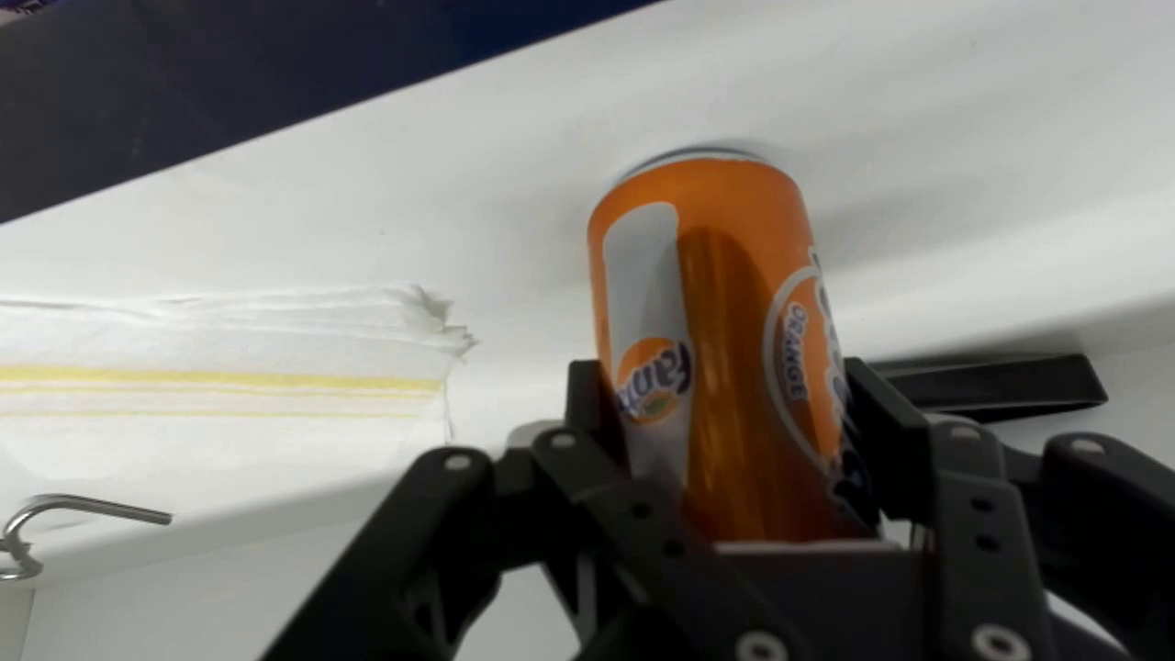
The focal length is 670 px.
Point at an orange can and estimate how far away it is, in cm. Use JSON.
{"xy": [725, 294], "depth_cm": 14.0}
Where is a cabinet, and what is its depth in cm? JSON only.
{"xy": [973, 138], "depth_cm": 17.0}
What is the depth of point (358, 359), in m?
0.227
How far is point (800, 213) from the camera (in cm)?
15.9
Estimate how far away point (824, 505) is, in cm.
12.6
